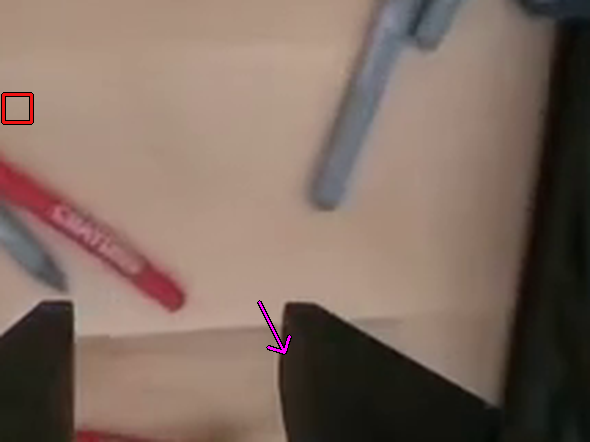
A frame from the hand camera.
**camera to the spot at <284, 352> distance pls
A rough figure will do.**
11 cm

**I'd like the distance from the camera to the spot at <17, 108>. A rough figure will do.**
23 cm

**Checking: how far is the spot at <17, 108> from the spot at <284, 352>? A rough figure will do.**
15 cm

